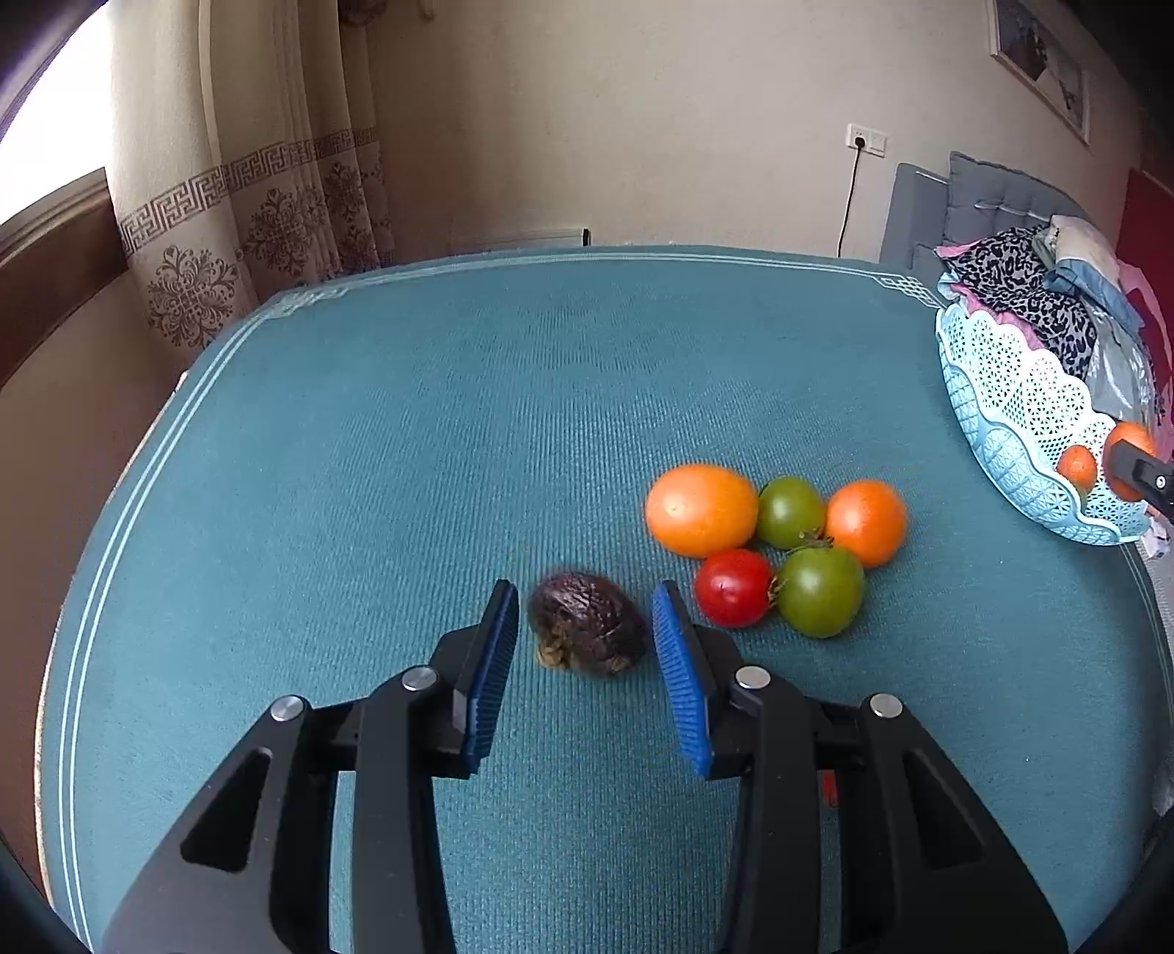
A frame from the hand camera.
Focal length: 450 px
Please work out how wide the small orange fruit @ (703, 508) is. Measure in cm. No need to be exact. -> 4
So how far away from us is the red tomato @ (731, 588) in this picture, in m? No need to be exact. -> 0.14
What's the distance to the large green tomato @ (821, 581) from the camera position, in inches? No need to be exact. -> 5
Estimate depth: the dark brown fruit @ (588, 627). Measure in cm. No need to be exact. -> 12
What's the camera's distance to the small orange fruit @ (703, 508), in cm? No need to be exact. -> 16
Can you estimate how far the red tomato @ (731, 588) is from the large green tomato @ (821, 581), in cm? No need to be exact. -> 3
